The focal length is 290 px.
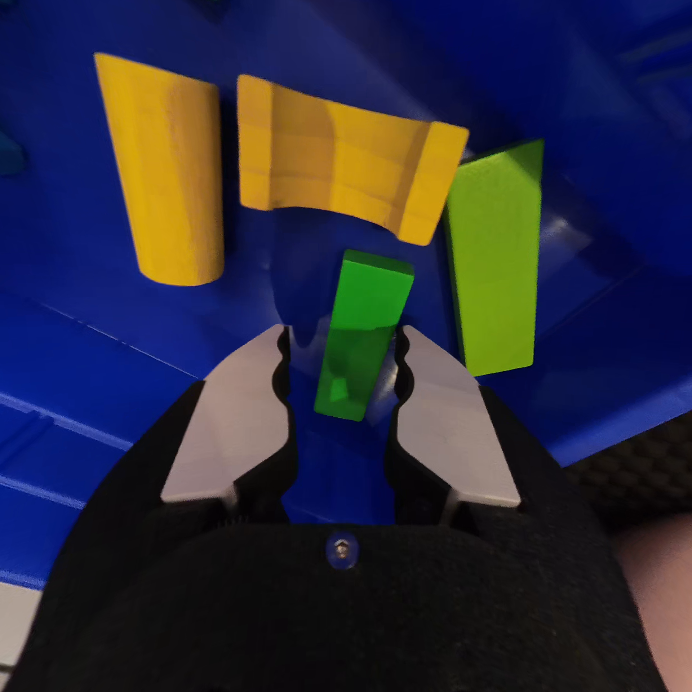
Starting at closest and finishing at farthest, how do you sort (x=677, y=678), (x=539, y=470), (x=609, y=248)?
1. (x=539, y=470)
2. (x=609, y=248)
3. (x=677, y=678)

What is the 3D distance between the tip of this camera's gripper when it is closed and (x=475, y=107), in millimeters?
96

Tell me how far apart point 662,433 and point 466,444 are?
154 millimetres

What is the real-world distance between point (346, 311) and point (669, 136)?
0.321ft

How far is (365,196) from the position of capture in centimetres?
10.1

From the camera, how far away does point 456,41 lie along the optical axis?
0.259 feet

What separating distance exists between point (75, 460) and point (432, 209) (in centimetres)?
17.2

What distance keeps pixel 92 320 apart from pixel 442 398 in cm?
18.4

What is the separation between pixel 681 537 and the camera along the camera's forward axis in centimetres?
17.6

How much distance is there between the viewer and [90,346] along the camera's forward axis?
0.506 feet

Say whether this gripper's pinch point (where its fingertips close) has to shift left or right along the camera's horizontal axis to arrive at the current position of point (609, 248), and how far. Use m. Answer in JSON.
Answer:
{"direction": "right", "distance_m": 0.105}

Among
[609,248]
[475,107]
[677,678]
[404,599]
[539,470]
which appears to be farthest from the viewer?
[677,678]

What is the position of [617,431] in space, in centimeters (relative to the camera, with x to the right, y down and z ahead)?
(10.0, 3.1, 10.7)

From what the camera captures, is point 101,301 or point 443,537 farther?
point 101,301

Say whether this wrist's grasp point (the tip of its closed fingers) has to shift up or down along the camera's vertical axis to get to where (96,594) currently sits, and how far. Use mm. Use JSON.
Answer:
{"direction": "down", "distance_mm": 48}

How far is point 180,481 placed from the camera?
6.3 cm

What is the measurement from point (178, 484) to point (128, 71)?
0.331 feet

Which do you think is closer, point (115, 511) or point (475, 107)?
point (115, 511)

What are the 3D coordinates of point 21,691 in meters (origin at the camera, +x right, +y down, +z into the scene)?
(-0.043, 0.045, 0.038)

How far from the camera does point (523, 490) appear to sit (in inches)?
2.49

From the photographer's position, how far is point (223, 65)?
94 millimetres

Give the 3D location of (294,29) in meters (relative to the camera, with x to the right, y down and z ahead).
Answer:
(-0.016, -0.096, 0.088)

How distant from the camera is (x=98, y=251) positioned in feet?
0.442

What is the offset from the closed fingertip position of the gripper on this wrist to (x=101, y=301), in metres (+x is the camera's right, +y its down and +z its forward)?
(-0.125, -0.015, 0.006)

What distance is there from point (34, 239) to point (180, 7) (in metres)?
0.117

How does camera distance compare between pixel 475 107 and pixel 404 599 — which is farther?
pixel 475 107

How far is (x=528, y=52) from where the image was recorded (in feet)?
0.218
